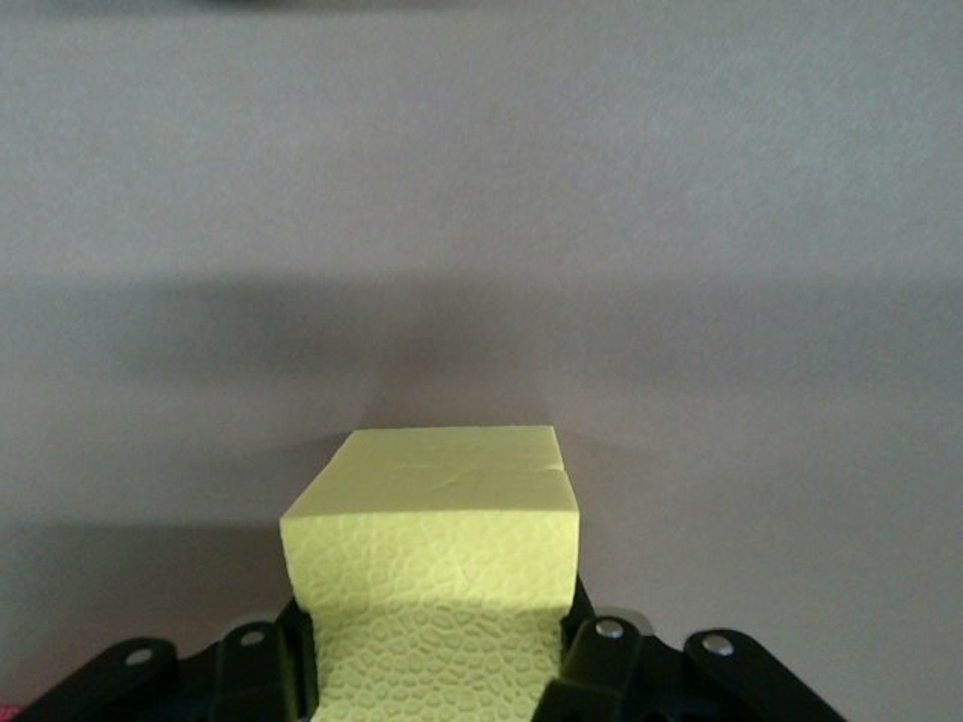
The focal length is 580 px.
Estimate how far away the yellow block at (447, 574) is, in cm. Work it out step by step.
Physical size ≈ 5.9 cm
Edges: (289, 574), (575, 574)
Apparent size = 575 - 289 = 286 px
Distance = focal length * physical size / apparent size = 580 * 5.9 / 286 = 12.0 cm
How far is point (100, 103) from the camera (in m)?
0.156
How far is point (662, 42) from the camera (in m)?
0.150
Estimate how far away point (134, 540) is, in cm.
18.7
